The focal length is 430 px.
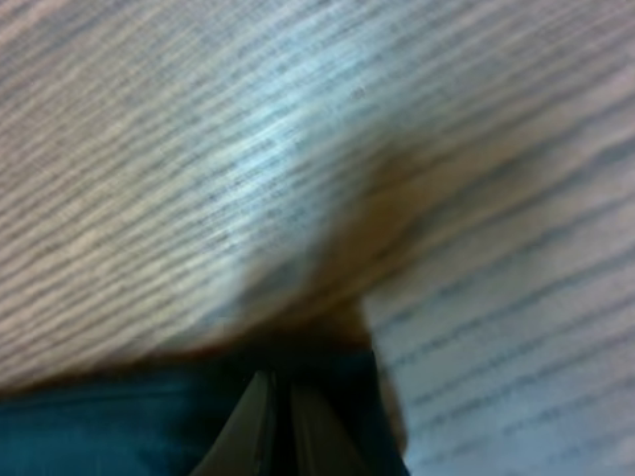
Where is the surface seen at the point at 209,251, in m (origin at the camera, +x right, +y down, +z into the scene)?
(-0.030, 0.004, 0.118)

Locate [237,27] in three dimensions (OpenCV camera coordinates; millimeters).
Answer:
(-20, -53, 106)

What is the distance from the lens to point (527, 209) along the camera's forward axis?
107mm

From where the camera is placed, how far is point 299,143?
0.110m

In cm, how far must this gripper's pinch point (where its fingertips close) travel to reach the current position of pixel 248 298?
3.2

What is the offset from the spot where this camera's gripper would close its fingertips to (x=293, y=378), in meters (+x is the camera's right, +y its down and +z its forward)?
(0.001, 0.005, 0.026)

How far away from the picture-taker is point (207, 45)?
10.8 cm

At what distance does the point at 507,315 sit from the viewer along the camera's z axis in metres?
0.112

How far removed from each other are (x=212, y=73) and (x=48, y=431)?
121 mm

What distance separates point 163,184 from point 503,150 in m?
0.087

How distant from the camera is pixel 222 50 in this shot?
108mm

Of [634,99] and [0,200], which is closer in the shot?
[634,99]

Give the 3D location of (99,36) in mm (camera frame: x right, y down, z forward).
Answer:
(-59, -54, 110)

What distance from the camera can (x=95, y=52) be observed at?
0.365 ft

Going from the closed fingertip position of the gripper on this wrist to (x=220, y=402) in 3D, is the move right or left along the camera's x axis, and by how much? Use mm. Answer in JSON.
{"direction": "left", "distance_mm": 20}

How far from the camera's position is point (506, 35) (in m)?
0.100

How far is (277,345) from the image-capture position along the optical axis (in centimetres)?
12.0

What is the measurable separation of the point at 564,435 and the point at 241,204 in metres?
0.104

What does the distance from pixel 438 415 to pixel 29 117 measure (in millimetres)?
143

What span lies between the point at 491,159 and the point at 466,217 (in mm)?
15

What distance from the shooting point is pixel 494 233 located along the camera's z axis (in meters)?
0.108

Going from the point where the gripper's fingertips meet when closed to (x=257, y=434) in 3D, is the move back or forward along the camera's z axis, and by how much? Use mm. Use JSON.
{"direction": "back", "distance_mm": 31}

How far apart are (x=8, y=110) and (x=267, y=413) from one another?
0.377ft
